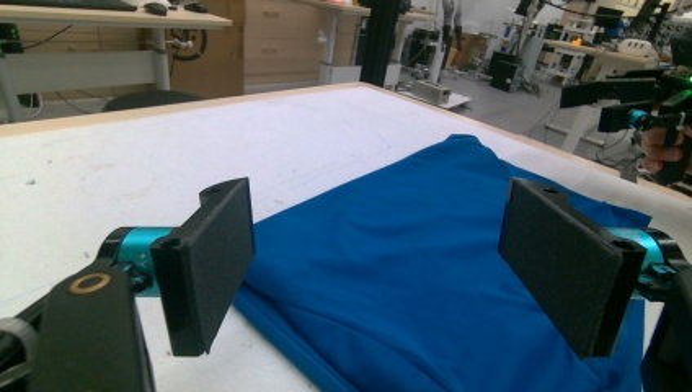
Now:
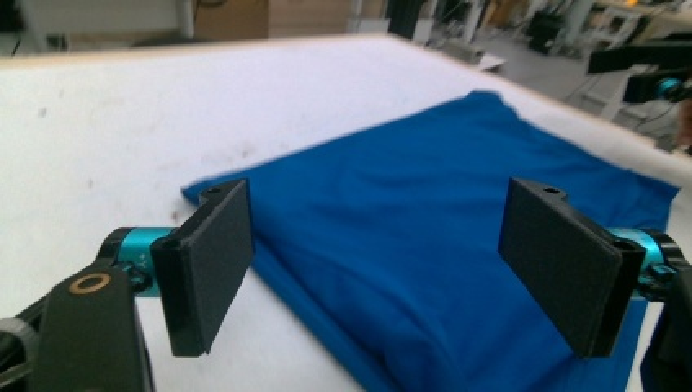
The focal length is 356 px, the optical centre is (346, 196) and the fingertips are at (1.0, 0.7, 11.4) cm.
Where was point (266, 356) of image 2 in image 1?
out of view
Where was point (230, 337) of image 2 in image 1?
out of view
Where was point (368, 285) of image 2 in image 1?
[379, 341]
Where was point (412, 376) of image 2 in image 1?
out of view
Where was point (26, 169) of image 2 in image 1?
[18, 244]
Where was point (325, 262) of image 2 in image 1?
[334, 320]
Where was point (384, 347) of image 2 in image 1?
out of view
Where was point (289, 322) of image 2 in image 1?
[303, 388]
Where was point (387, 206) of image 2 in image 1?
[386, 256]
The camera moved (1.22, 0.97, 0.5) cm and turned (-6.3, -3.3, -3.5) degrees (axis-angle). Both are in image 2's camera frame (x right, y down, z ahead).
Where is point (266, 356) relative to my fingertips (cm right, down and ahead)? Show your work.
In image 1: out of view, so can't triangulate
Depth ≈ 14.5 cm
Right of the camera = (x - centre x) × depth / focal length = (266 - 346) × 14.5 / 356 = -3.3 cm
Down from the camera = (y - centre y) × depth / focal length = (356 - 196) × 14.5 / 356 = 6.5 cm
Offset = (right, down, depth) - fingertips = (-3.3, 6.5, 14.5) - (1.0, 0.7, 11.4) = (-4.3, 5.8, 3.1) cm
Between the fingers? no
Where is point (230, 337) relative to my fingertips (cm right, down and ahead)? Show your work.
In image 1: out of view, so can't triangulate
Depth ≈ 14.9 cm
Right of the camera = (x - centre x) × depth / focal length = (230 - 346) × 14.9 / 356 = -4.9 cm
Down from the camera = (y - centre y) × depth / focal length = (337 - 196) × 14.9 / 356 = 5.9 cm
Offset = (right, down, depth) - fingertips = (-4.9, 5.9, 14.9) - (1.0, 0.7, 11.4) = (-5.9, 5.2, 3.5) cm
Between the fingers? no
